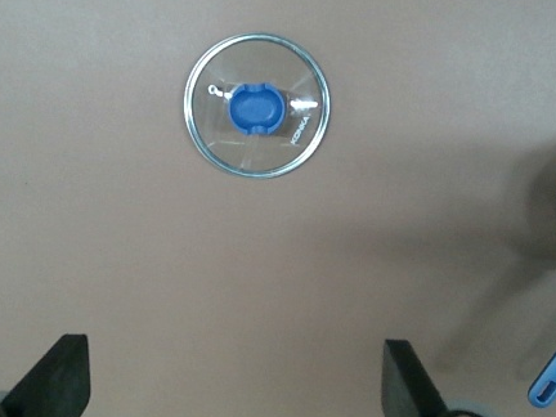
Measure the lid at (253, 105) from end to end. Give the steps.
Actual size ≈ 17.2 cm
Edge pixels: (184, 105), (328, 105)
Size in pixels = 328 - 184 = 144 px
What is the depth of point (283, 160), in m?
0.611
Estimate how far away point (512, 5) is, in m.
0.578
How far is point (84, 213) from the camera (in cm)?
62.3
